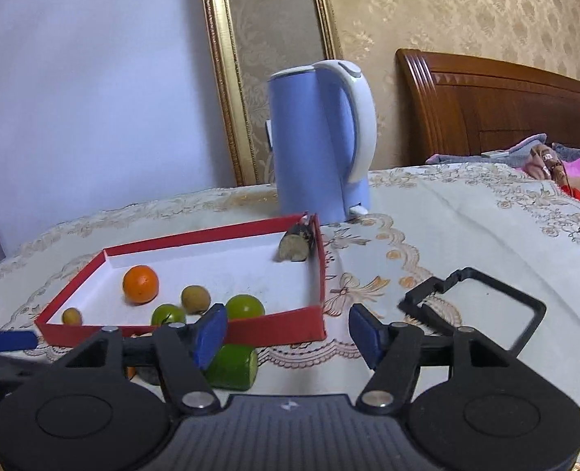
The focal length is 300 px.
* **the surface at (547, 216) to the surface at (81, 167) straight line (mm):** 1424
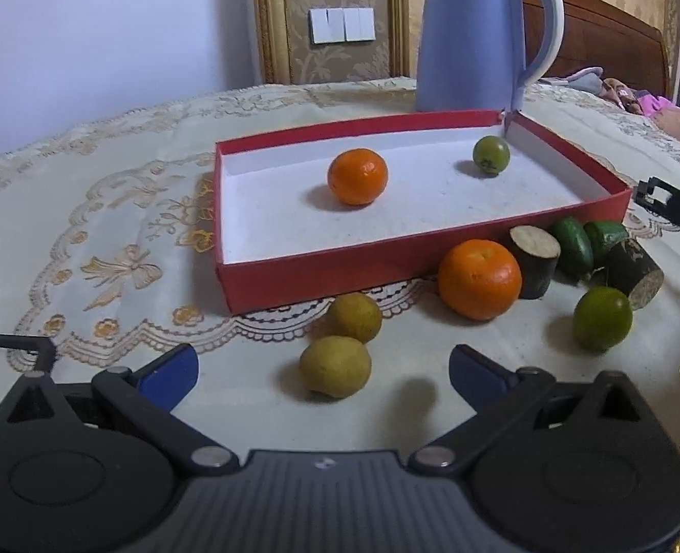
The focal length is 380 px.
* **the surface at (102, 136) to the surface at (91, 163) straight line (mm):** 132
